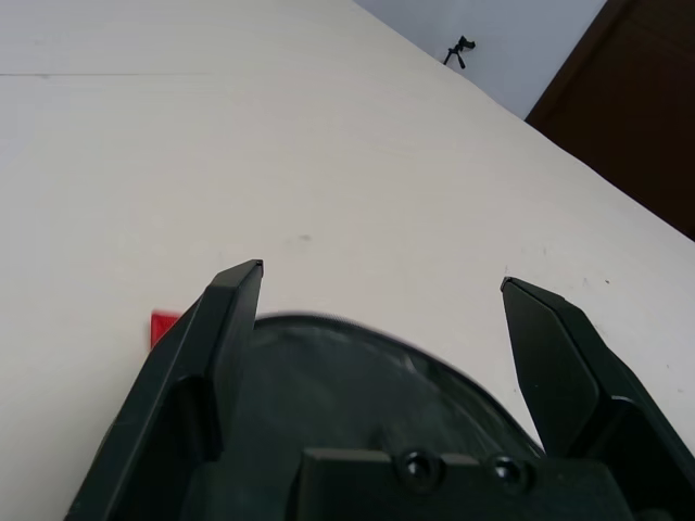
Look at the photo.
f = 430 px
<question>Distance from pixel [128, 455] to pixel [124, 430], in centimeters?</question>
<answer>roughly 0.5 centimeters</answer>
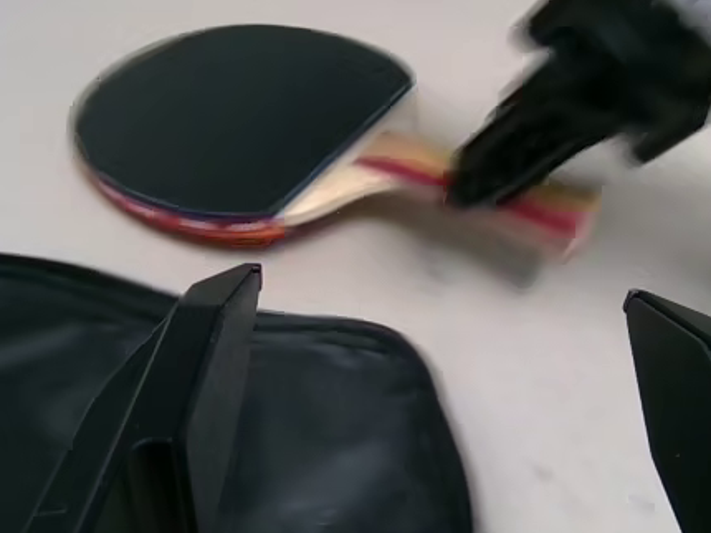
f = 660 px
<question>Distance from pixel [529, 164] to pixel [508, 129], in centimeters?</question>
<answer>roughly 1.6 centimeters</answer>
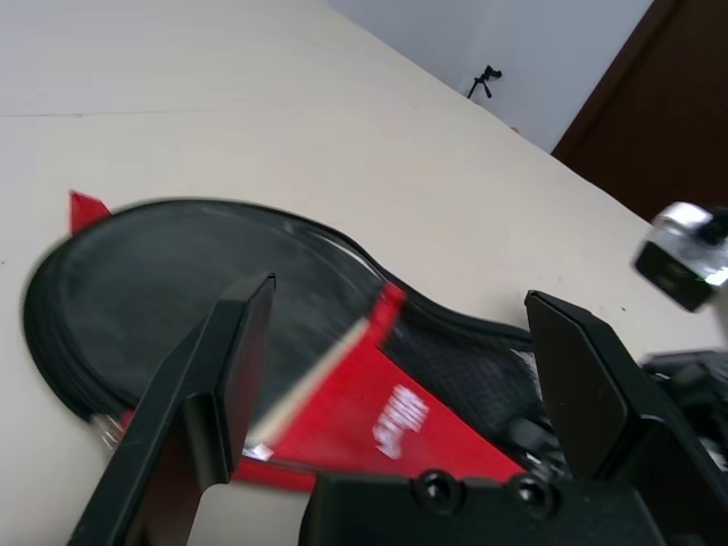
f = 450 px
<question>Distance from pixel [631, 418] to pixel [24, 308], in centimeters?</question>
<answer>roughly 25.1 centimeters</answer>
